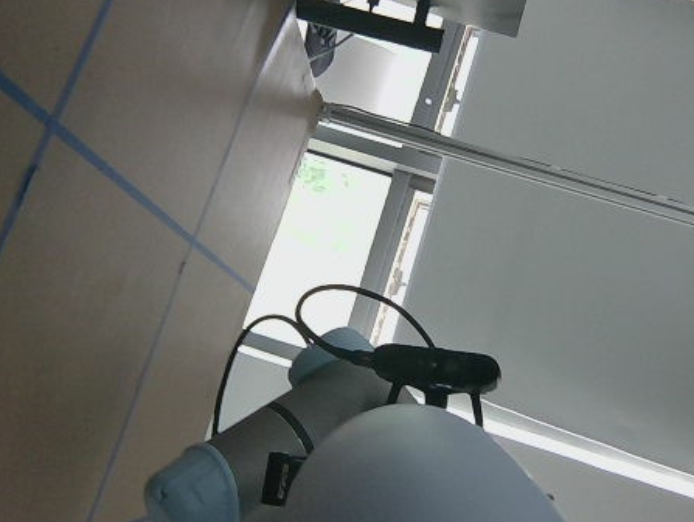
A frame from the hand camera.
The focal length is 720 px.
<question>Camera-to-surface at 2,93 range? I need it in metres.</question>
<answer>About 0.548 meters.</answer>
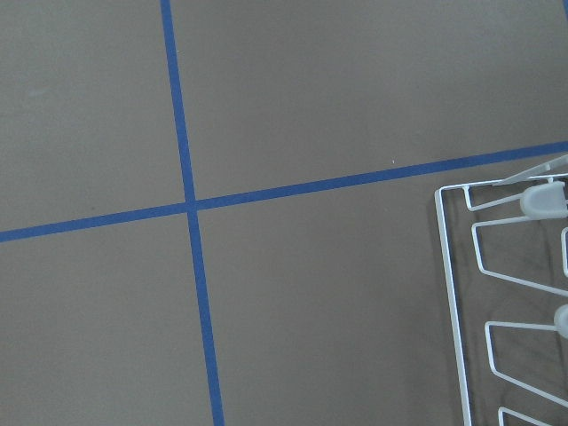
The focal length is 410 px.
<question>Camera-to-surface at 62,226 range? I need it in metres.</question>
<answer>About 0.414 meters.</answer>
